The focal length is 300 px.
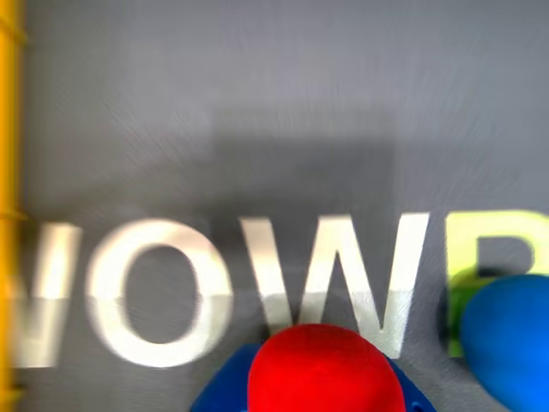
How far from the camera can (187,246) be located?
8.2 cm

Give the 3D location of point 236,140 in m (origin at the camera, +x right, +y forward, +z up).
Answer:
(-0.010, 0.081, 0.019)

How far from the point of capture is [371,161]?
81mm

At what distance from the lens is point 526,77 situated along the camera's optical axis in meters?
0.08

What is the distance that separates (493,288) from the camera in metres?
0.07

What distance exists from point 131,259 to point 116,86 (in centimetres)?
4.7

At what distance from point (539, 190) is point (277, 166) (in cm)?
7.3

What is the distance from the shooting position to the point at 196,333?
82 millimetres

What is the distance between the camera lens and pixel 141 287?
8.2 cm

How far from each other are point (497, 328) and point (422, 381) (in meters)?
0.03

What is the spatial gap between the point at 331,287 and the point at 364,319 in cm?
1.3

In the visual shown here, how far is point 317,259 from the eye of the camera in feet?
0.27

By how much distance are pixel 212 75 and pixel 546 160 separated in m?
0.10

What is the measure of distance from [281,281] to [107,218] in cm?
5.1

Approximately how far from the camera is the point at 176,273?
8.2 cm

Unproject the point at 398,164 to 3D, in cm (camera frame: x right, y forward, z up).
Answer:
(3.4, 8.1, 1.2)

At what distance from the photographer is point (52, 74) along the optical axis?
82mm

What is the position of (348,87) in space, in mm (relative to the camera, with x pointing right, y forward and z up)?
(20, 80, 33)
